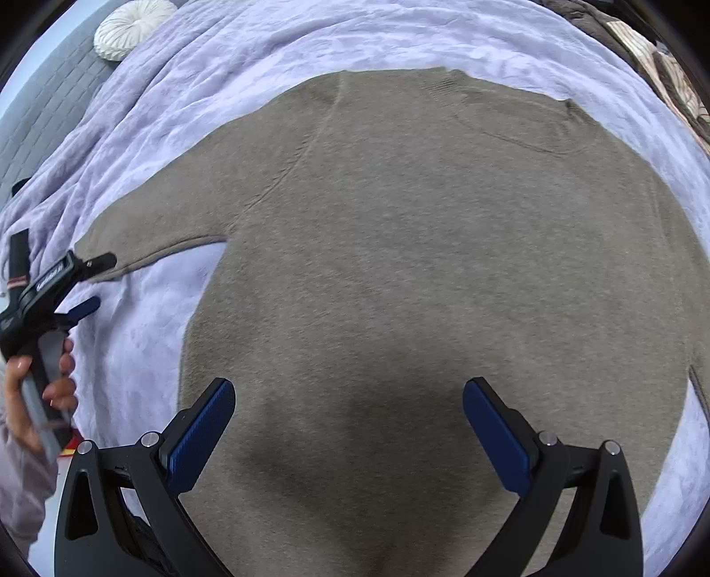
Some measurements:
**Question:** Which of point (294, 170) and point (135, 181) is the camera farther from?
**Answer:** My answer is point (135, 181).

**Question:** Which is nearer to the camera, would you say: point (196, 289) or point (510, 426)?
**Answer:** That would be point (510, 426).

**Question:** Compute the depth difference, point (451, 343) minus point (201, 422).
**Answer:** Point (451, 343) sits 6.2 centimetres further back.

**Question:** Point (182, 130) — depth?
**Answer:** It's 28.4 centimetres away.

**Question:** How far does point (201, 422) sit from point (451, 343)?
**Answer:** Close to 12.7 centimetres.

